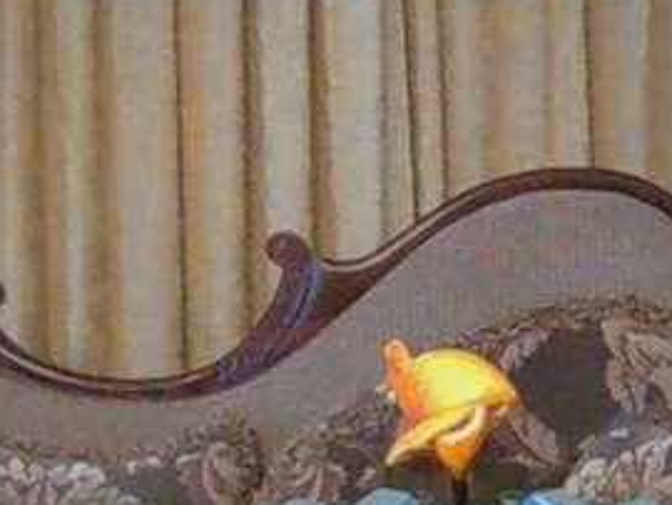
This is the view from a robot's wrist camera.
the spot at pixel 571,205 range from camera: 172 cm
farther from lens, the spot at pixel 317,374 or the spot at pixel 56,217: The spot at pixel 56,217
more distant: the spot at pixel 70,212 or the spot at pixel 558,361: The spot at pixel 70,212
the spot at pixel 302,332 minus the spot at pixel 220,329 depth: -54 cm
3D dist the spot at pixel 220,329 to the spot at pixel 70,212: 44 cm
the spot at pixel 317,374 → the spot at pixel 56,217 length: 93 cm
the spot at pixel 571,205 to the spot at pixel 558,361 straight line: 37 cm
